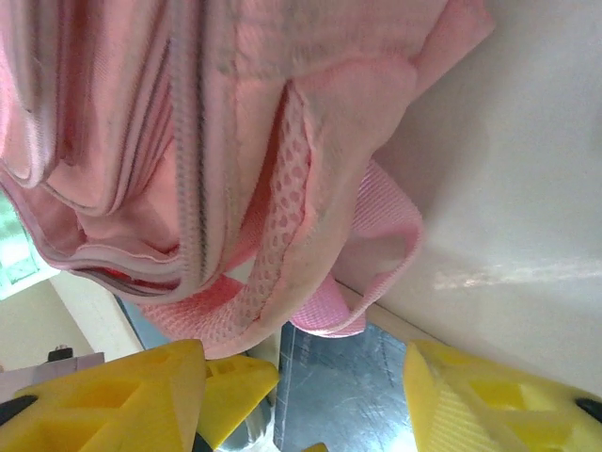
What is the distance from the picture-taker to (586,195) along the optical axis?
0.093 meters

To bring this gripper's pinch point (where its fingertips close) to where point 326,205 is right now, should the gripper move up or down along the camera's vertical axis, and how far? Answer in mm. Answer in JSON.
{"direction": "up", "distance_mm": 38}

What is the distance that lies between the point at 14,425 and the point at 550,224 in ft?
0.415

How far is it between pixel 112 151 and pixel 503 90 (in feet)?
0.402

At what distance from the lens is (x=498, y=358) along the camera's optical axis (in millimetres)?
131

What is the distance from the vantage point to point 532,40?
0.286 feet

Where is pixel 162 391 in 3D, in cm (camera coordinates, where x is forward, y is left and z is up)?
(6.9, 2.6, -3.1)

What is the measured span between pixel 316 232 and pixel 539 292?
0.079 metres

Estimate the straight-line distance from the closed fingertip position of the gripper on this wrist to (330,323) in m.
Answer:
0.050

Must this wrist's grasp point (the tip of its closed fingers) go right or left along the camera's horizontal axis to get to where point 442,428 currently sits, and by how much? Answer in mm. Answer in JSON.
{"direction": "right", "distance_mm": 26}

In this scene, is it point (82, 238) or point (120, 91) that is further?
point (82, 238)

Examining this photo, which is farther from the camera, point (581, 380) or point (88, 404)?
point (581, 380)

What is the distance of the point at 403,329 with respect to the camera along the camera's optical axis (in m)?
0.151

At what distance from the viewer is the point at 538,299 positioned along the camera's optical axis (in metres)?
0.113

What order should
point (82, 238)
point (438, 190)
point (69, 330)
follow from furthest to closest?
point (69, 330) → point (82, 238) → point (438, 190)

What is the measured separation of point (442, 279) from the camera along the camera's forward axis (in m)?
0.132

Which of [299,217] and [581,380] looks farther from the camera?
[581,380]

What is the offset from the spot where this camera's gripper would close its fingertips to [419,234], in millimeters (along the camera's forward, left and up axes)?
(25, -37, 31)

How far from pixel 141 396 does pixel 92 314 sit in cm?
56.3

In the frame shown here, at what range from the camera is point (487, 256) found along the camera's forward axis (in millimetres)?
118

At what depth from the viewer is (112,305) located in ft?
1.471

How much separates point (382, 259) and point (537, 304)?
5.3cm

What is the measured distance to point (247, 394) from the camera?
22.1 cm

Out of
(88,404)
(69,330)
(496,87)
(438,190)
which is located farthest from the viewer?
(69,330)

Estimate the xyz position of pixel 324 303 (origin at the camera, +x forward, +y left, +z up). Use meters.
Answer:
(0.142, -0.010, -0.030)

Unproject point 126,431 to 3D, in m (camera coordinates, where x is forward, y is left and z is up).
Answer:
(0.057, 0.027, -0.032)

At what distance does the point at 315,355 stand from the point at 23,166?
0.165 meters
